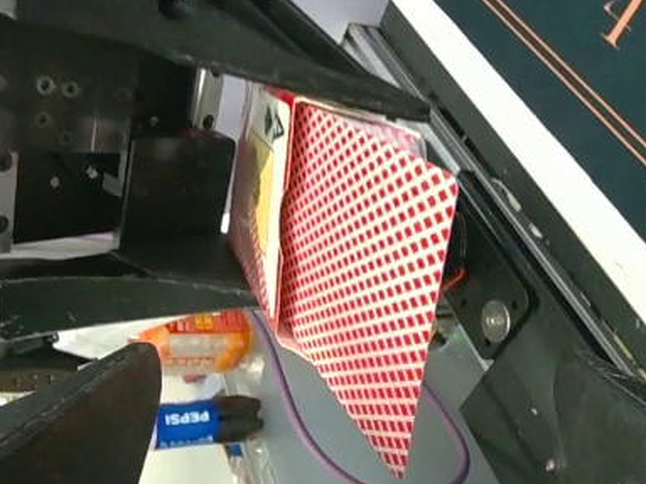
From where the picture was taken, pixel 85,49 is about 20.4 centimetres away.
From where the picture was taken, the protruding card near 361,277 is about 14.1 centimetres away.
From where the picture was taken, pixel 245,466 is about 94.6 centimetres away.
